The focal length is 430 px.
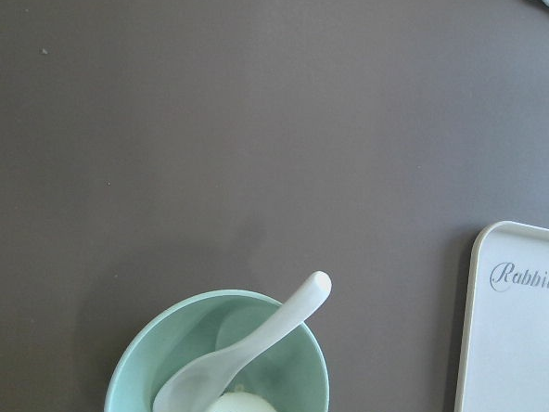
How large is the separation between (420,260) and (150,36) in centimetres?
27.6

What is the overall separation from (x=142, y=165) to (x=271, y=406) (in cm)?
19.0

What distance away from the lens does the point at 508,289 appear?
1.293ft

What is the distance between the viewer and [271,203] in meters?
0.328

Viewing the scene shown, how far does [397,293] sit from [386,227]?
5.5 centimetres

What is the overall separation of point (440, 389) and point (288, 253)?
180 millimetres

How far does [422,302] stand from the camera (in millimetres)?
366

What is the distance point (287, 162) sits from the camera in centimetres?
33.4

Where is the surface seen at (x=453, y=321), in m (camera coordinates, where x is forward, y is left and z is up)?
(0.375, -0.154, -0.100)

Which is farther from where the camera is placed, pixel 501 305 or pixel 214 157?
pixel 501 305

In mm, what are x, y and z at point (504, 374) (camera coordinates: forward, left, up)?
(388, -206, -151)

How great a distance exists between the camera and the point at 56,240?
28.1cm

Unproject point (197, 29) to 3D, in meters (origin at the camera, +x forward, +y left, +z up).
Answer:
(0.316, 0.056, 0.130)

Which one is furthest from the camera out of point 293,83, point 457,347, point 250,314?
point 457,347

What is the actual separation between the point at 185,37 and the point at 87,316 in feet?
0.680

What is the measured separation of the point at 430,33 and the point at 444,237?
179 mm

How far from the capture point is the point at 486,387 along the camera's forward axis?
38.1 cm

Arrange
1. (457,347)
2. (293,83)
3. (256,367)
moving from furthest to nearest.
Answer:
(457,347), (293,83), (256,367)

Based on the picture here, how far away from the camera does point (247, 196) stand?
0.322 m

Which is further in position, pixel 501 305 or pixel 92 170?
pixel 501 305

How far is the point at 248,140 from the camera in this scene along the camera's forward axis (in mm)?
325

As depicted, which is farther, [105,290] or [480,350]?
[480,350]

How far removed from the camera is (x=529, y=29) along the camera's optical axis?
1.376ft
